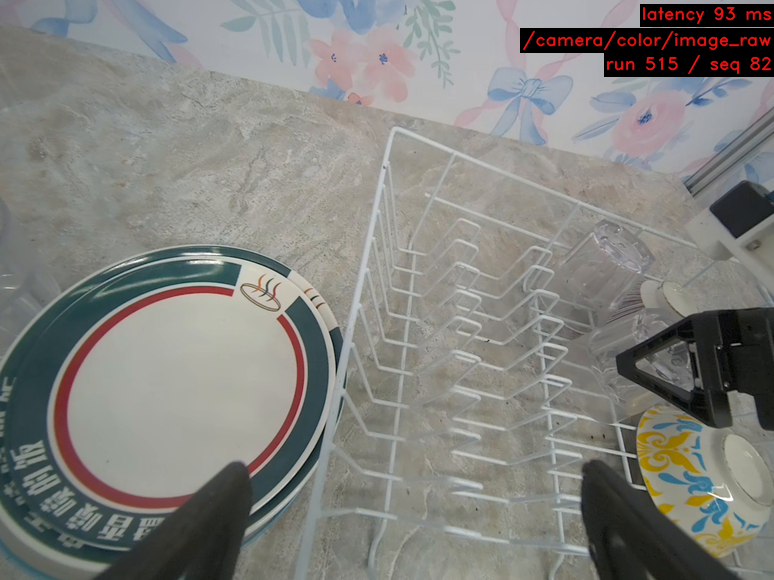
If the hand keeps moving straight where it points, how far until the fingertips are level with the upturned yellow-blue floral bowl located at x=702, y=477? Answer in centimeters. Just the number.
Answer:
12
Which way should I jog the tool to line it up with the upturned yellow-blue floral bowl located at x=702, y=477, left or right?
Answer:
right
